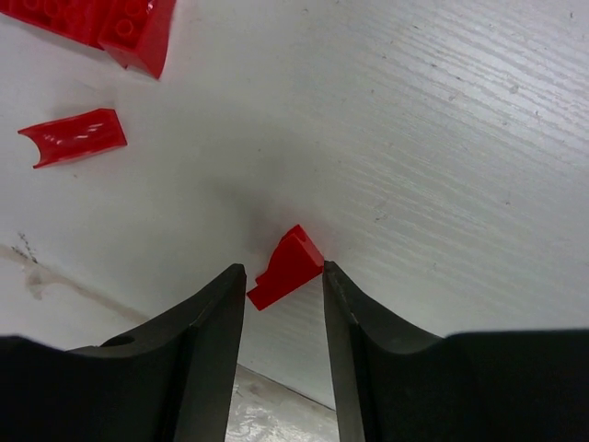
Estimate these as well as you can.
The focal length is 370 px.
| depth to the red wedge lego at x=288, y=268 (inches) | 5.7 |
| the spot at x=323, y=418 observed depth (inches) | 6.9 |
| depth at the spot at x=166, y=235 (inches) | 6.4 |
| the spot at x=103, y=293 rearward offset from the spot at x=414, y=215 (inches) | 1.2 |
| the spot at x=44, y=52 camera distance (inches) | 5.9 |
